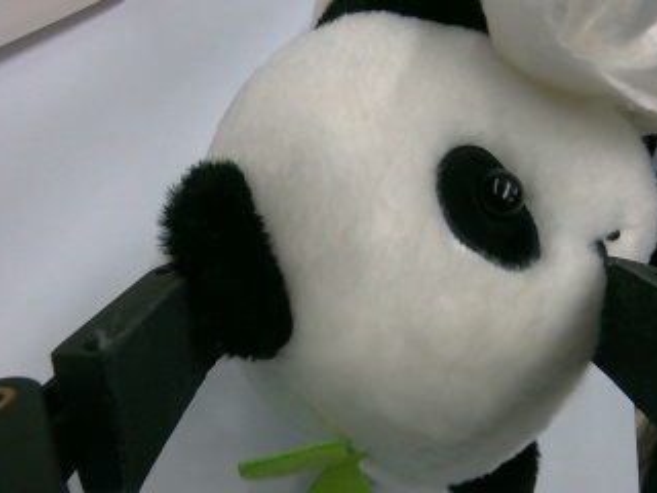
What's the distance from my viewpoint to the surface at <74, 372>?
6.6 cm.

Please tell me the depth of the surface at <290, 239> as seen from the camera.
8.5 cm.

So how far away from us is the surface at <222, 276> in this picture?
8.6 cm.

